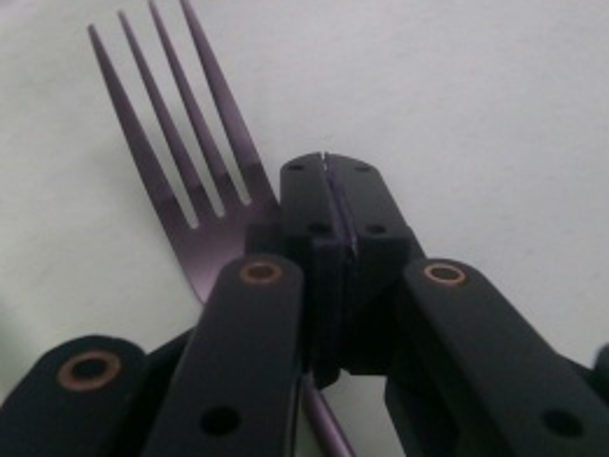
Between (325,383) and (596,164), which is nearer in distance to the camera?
(325,383)

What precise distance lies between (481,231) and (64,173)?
90 millimetres

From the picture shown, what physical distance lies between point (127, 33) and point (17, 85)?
24mm

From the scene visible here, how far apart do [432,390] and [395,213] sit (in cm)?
3.1

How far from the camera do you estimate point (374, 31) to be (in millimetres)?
115

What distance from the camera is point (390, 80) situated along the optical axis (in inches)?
4.52

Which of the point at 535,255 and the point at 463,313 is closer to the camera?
the point at 463,313

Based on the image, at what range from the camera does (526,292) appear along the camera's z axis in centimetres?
11.5

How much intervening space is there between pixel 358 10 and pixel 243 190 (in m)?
0.050

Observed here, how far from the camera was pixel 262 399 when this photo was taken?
5.5cm

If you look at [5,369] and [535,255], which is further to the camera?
[535,255]

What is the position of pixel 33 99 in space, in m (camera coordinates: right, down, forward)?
(-0.055, -0.026, 0.101)

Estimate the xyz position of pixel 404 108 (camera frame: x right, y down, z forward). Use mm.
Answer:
(22, -27, 115)

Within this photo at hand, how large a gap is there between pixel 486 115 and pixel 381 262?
5.5 centimetres

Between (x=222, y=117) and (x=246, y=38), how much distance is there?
0.019 metres

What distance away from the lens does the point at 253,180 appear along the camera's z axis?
103mm

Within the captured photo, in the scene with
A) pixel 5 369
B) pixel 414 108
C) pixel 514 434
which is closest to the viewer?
pixel 514 434

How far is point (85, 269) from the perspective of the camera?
3.87 inches

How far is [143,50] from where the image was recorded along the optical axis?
0.106m

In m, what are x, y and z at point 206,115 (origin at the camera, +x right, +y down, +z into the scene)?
(-0.021, -0.024, 0.107)

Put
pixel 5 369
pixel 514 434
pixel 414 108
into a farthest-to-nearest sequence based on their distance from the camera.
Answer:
pixel 414 108
pixel 5 369
pixel 514 434

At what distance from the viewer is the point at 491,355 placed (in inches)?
2.50

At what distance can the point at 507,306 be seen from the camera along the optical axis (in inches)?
2.89
